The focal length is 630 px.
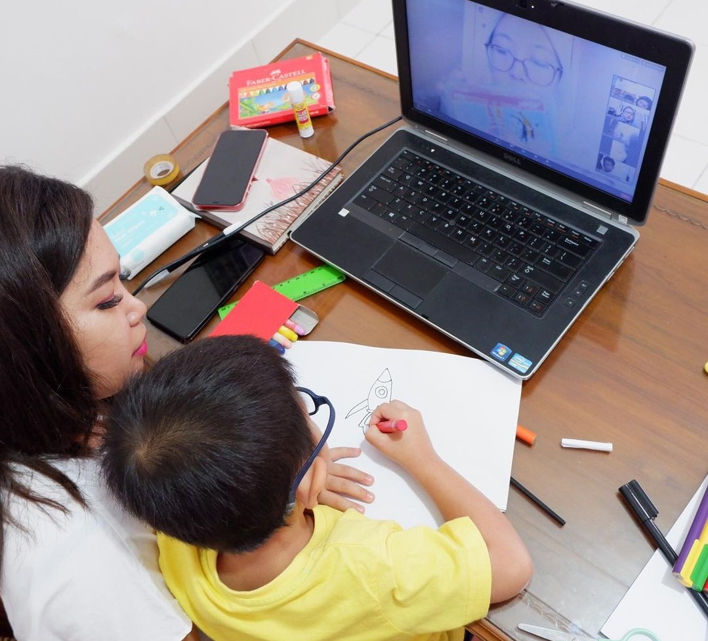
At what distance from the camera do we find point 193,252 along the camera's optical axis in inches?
35.9

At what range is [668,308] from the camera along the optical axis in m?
0.76

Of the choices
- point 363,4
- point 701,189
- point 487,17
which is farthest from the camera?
point 363,4

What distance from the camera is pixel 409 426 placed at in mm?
697

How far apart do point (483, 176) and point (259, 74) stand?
49cm

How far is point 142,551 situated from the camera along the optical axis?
26.0 inches

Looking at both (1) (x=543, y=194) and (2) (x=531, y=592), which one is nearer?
(2) (x=531, y=592)

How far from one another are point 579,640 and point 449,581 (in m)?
0.13

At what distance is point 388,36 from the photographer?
2205 millimetres

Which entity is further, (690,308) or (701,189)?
(701,189)

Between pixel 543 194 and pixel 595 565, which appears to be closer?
pixel 595 565

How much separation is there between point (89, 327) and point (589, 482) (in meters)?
0.56

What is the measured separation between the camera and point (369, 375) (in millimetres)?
777

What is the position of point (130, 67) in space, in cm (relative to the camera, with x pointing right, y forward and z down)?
(-61, 171, -69)

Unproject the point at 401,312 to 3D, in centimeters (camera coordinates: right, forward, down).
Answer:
(6, 83, -1)

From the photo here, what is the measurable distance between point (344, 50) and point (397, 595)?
6.61 ft

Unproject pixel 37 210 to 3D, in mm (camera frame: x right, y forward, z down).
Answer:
(-320, 635, -111)

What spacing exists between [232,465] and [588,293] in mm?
467

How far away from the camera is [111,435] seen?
572 millimetres

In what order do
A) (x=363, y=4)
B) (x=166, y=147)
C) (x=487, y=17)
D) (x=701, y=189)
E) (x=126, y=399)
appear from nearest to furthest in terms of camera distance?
1. (x=126, y=399)
2. (x=487, y=17)
3. (x=701, y=189)
4. (x=166, y=147)
5. (x=363, y=4)

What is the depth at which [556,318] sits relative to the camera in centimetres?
75

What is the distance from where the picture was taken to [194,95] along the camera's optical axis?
1918 millimetres

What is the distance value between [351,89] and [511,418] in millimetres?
661
